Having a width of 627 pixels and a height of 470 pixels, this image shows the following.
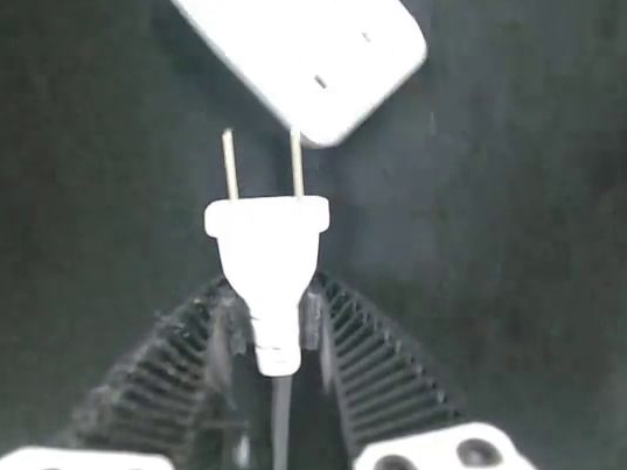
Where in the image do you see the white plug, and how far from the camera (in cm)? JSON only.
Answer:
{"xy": [266, 237], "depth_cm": 10.9}

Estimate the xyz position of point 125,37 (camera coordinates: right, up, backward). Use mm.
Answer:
(-40, 41, -110)

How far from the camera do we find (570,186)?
0.131 metres

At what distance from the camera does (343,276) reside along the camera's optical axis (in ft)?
0.429

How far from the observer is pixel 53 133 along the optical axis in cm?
11.4

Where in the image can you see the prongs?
(228, 167)

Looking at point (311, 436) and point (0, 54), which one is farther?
point (311, 436)

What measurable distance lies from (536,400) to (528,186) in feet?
0.196

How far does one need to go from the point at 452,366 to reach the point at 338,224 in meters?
0.050

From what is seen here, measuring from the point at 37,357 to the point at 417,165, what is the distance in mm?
101

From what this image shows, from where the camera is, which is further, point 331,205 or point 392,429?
point 331,205

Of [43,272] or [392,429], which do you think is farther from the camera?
[43,272]

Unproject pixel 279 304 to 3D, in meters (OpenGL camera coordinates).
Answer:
(-0.007, -0.015, -0.115)

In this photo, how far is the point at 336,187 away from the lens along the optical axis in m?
0.124

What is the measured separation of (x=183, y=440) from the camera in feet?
0.270

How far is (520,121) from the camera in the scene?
0.409ft

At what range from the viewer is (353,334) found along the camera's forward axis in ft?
0.348

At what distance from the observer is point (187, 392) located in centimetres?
9.1
